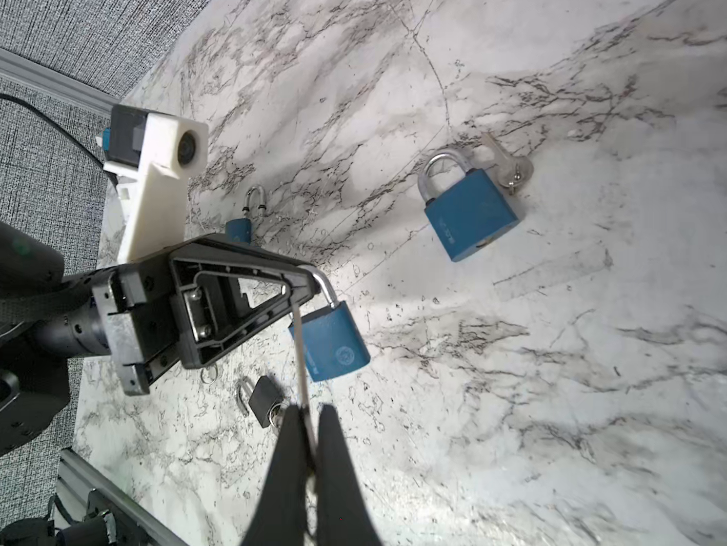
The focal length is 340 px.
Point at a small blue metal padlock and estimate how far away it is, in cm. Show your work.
Position in the image: (336, 351)
Endpoints: (302, 328), (348, 309)
Size in pixels = √((348 - 302)² + (328 - 309)²) = 50 px
Real size ≈ 2.8 cm
Depth = focal length · real size / size in pixels = 340 · 2.8 / 50 = 19.0 cm
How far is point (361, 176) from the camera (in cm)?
29.5
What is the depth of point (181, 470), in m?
0.401
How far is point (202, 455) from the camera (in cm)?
37.9
